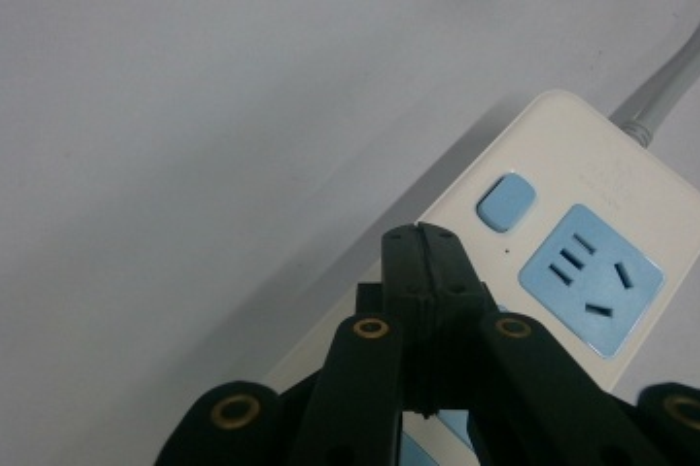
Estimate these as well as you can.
The blue switch button is how far from the camera? (Unit: cm) A rough figure will do. Number only.
13

Please compute the straight-line distance between the blue switch button located at (504, 202) and the blue socket located at (592, 280). (Unit: cm) A rough figure will do. Number only.
3

